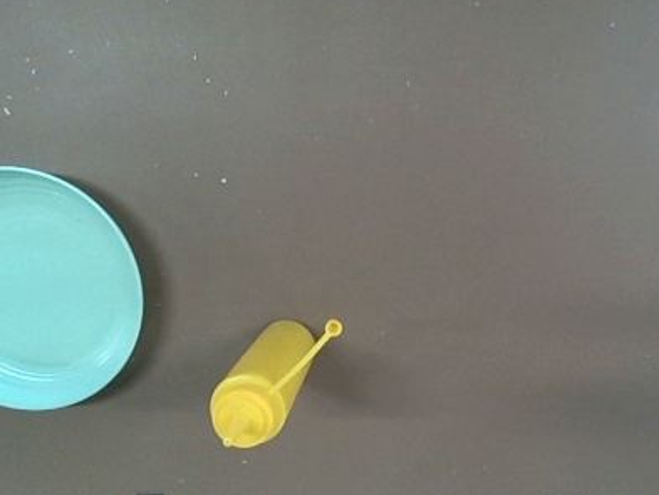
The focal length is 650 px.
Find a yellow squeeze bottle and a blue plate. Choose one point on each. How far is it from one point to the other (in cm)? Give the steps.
Yellow squeeze bottle: pixel (252, 401), depth ≈ 39.1 cm
Blue plate: pixel (17, 274), depth ≈ 53.1 cm
Offset across the image ≈ 24.1 cm
Depth offset = 53.1 − 39.1 = 14.0 cm
Total distance = √(offset across the image² + depth offset²) = √(24.1² + 14.0²) = 27.9 cm
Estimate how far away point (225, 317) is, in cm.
53.8
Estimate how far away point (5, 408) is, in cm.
55.9
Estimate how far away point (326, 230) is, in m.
0.522
